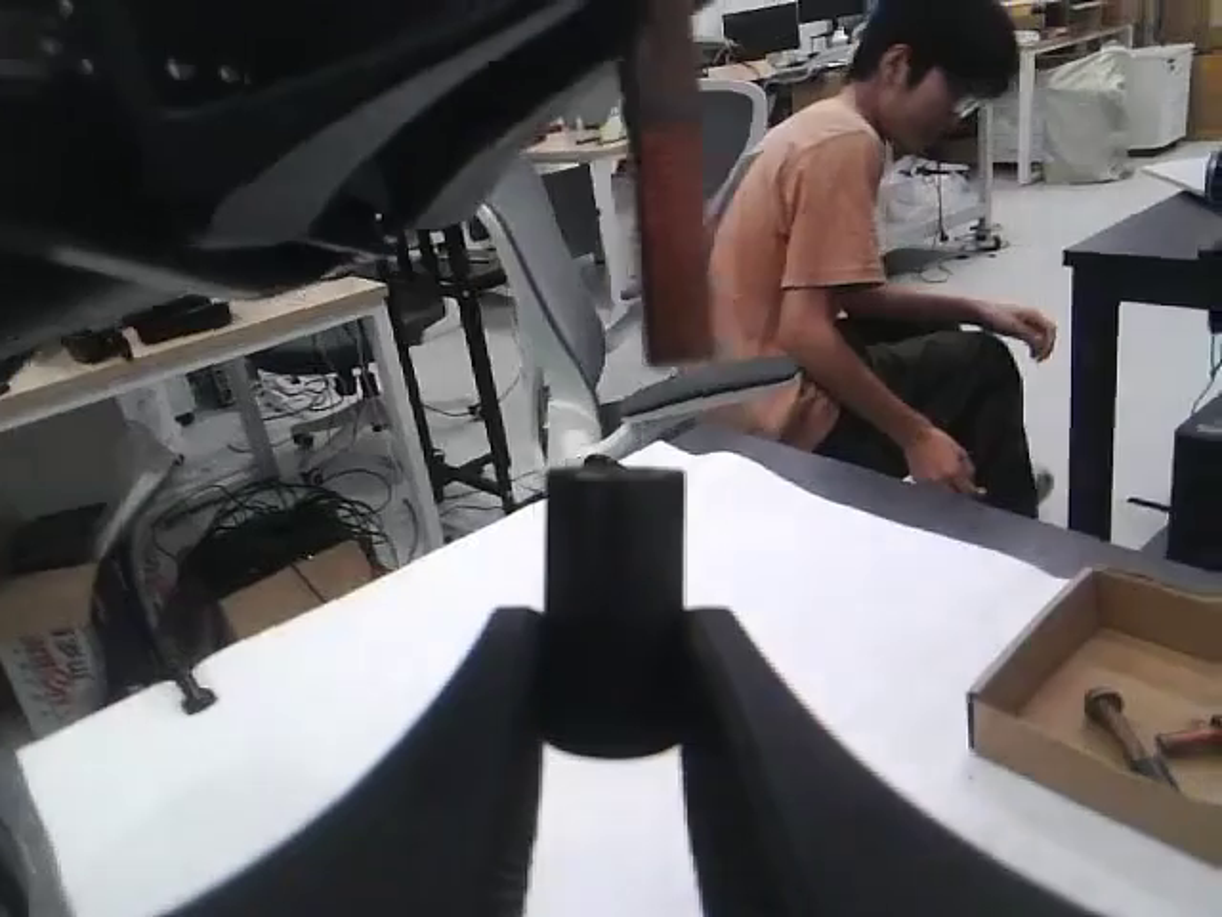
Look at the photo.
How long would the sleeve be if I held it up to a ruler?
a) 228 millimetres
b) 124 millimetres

a

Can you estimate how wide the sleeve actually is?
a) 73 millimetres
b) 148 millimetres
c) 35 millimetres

b

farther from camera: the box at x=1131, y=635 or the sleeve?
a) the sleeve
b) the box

a

